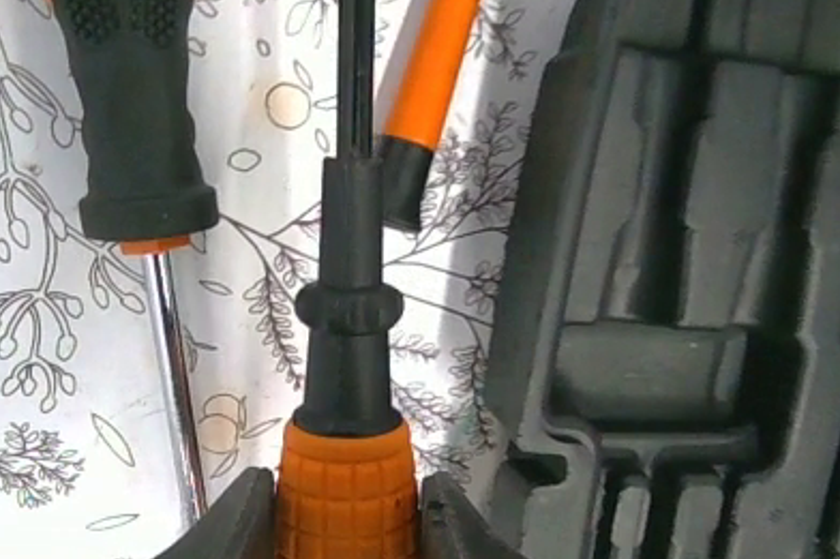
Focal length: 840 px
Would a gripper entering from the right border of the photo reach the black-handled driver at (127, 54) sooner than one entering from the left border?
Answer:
No
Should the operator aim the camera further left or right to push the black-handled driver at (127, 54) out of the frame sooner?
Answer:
Right
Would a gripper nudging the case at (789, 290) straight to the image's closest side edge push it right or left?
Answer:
Right
